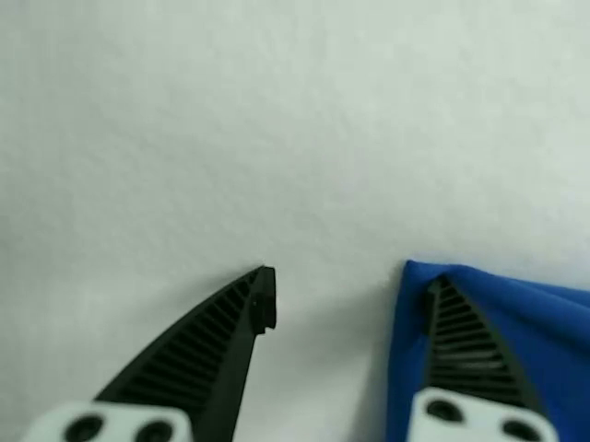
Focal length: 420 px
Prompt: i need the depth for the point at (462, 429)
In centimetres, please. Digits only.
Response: 6.8

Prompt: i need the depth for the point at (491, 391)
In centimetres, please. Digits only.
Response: 7.8

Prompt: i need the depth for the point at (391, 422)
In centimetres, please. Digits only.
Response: 15.0

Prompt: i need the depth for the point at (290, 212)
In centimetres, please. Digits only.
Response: 13.6

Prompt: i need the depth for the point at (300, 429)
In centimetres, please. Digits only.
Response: 15.5

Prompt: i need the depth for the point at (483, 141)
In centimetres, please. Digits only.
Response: 13.0

